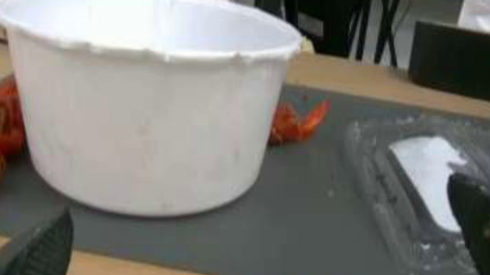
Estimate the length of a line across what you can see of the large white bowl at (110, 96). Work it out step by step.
True size ≈ 17.4 cm
Edges: (17, 82), (270, 121)
Size in pixels = √((270 - 17)² + (121 - 82)²) = 256 px
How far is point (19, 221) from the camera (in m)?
0.287
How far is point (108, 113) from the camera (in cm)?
27.1
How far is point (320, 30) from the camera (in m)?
2.667
